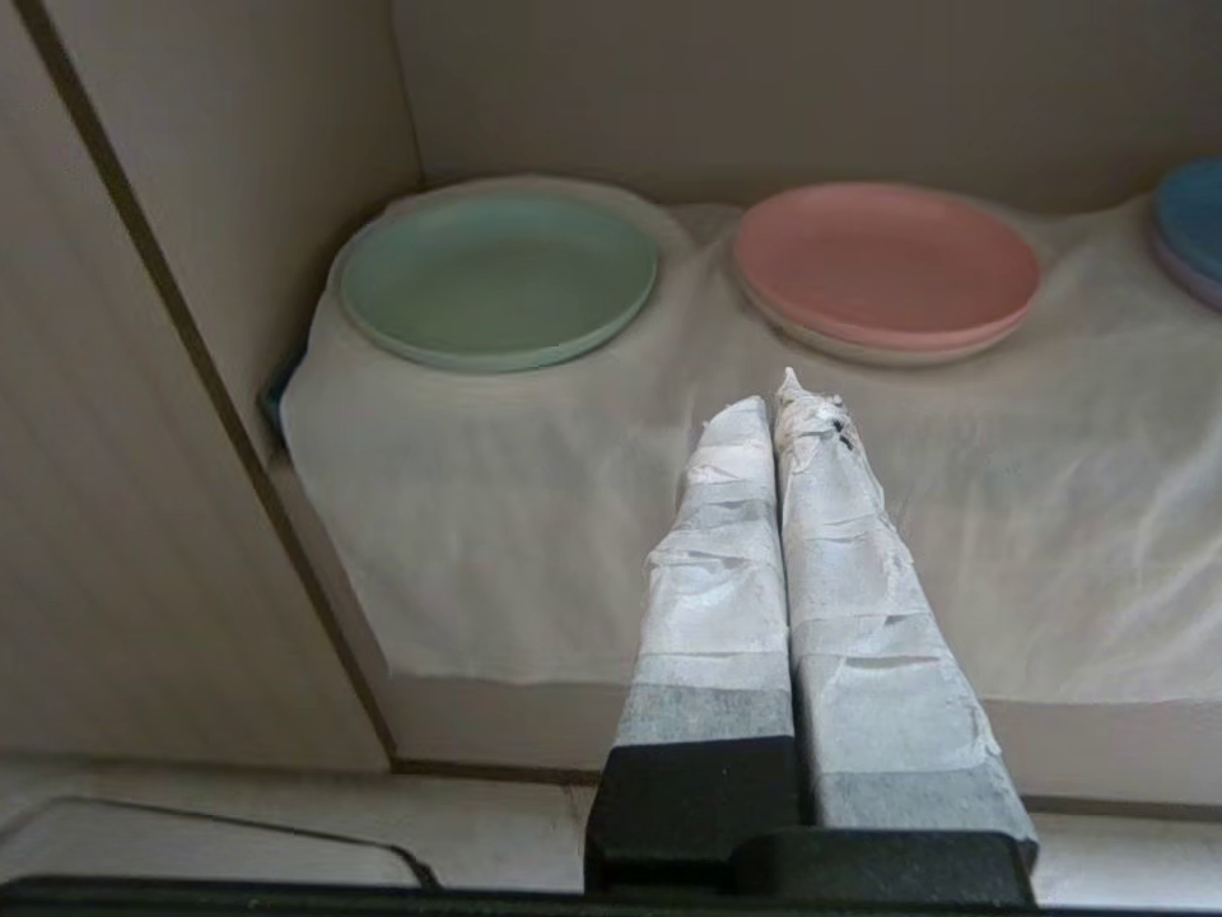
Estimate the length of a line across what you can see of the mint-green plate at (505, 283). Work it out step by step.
Real size ≈ 19.7 cm
Opposite edges: (339, 283), (653, 283)
Size in pixels = 653 − 339 = 314 px
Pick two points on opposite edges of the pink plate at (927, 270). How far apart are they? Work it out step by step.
Real size ≈ 18.6 cm
Opposite edges: (734, 249), (1038, 283)
Size in pixels = √((1038 − 734)² + (283 − 249)²) = 306 px
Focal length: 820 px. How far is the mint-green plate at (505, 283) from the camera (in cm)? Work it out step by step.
Distance from the camera = focal length × real size / size in pixels = 820 × 19.7 / 314 = 51.4 cm
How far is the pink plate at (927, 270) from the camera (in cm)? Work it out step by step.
Distance from the camera = focal length × real size / size in pixels = 820 × 18.6 / 306 = 49.8 cm
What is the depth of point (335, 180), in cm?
55.2
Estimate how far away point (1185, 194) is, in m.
0.559
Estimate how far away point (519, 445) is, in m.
0.470
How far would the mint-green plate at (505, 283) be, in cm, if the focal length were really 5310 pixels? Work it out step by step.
Distance from the camera = focal length × real size / size in pixels = 5310 × 19.7 / 314 = 333.1 cm
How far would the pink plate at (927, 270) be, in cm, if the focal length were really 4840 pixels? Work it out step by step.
Distance from the camera = focal length × real size / size in pixels = 4840 × 18.6 / 306 = 294.2 cm
